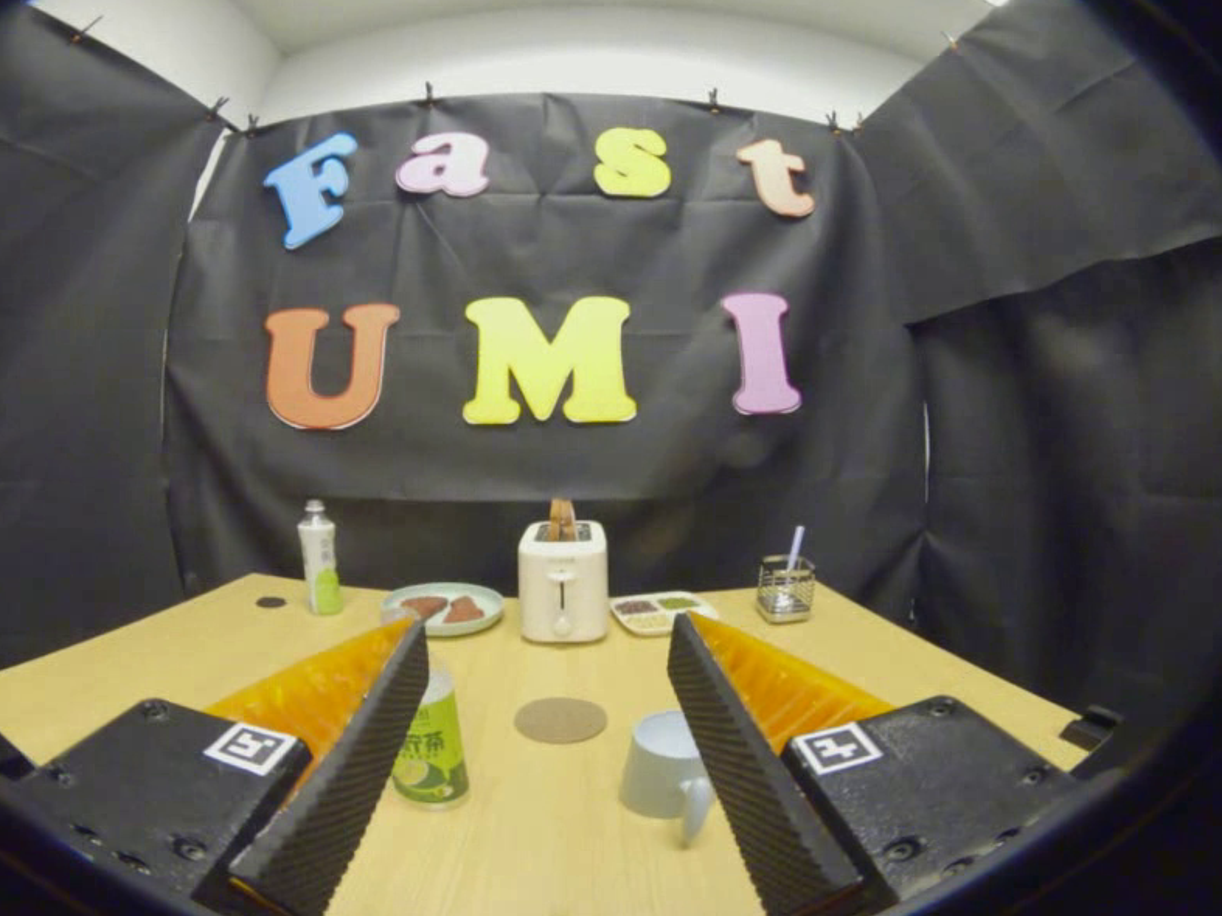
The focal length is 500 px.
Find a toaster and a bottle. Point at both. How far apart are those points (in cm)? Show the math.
Toaster: pixel (564, 581), depth ≈ 62.6 cm
Bottle: pixel (430, 745), depth ≈ 26.0 cm
Offset across the image ≈ 9.5 cm
Depth offset = 62.6 - 26.0 = 36.6 cm
Straight-line distance = sqrt(offset across the image^2 + depth offset^2) = sqrt(9.5^2 + 36.6^2) = 37.8 cm
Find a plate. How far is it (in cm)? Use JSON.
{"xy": [437, 621], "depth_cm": 65.1}
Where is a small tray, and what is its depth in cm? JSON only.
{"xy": [657, 612], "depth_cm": 70.1}
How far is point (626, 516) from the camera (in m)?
0.933
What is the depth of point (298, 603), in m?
0.711
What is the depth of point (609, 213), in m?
1.005
